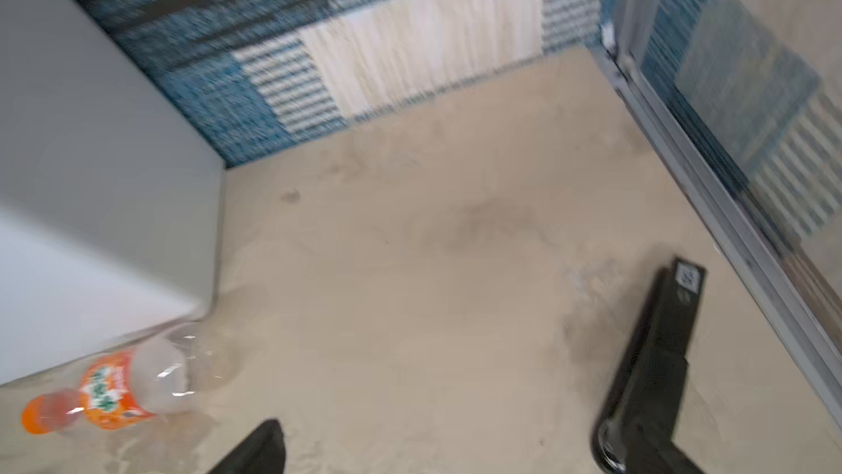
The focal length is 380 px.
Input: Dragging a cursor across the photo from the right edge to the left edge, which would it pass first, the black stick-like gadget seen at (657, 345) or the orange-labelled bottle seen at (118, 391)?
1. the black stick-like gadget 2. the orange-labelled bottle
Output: 1
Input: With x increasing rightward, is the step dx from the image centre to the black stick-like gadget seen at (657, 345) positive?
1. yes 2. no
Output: 1
